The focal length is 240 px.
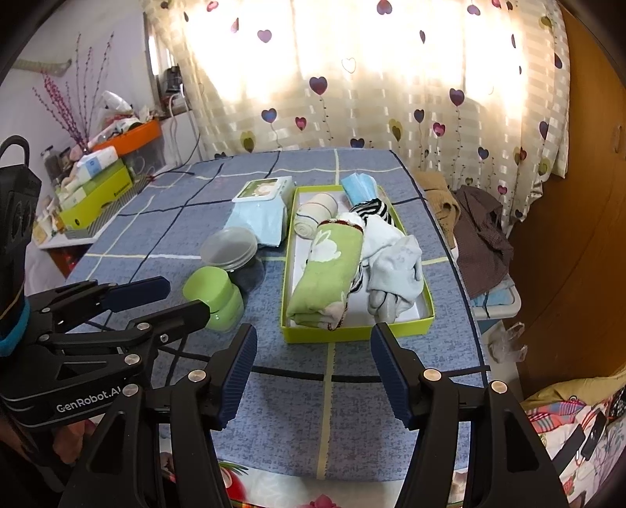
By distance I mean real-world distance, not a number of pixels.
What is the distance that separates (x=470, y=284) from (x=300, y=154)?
0.63m

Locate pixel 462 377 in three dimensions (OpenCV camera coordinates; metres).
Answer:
(0.150, 0.112, 0.188)

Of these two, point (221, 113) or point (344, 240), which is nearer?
point (344, 240)

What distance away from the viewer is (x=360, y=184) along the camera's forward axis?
348mm

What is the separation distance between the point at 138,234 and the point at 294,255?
0.37 meters

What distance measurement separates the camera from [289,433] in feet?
0.56

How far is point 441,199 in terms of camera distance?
546mm

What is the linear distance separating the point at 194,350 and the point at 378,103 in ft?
2.55

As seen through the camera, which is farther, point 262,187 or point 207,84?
point 207,84

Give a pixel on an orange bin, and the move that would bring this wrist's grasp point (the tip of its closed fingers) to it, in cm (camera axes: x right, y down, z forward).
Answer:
(133, 135), offset (-62.0, -48.9, 44.0)

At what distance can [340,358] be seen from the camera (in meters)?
0.22

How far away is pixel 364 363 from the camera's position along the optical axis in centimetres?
21.7

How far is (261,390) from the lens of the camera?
204 millimetres

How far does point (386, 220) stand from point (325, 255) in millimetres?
128

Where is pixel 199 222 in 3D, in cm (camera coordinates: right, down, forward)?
(-21.6, -8.2, 42.1)

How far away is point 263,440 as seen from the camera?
166mm

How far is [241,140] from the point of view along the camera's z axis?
2.244 ft

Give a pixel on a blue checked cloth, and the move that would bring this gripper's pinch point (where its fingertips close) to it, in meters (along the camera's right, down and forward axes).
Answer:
[352,391], offset (0.036, 0.079, 0.068)

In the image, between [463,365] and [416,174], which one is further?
[416,174]
